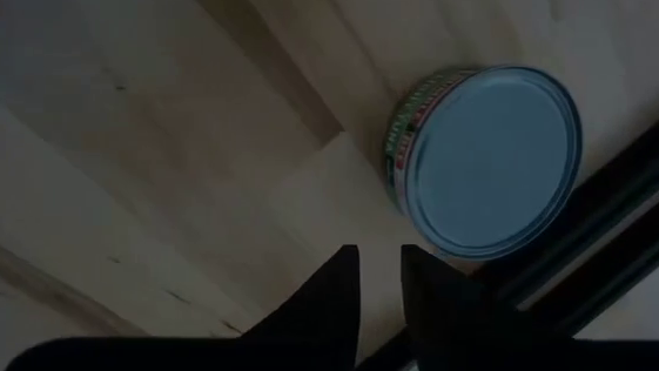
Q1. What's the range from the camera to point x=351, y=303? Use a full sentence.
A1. Point x=351, y=303 lies at roughly 72 mm from the camera.

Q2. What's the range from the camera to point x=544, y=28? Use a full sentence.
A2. Point x=544, y=28 lies at roughly 174 mm from the camera.

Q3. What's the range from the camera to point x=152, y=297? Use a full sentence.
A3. Point x=152, y=297 lies at roughly 170 mm from the camera.

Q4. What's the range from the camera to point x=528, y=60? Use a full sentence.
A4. Point x=528, y=60 lies at roughly 177 mm from the camera.

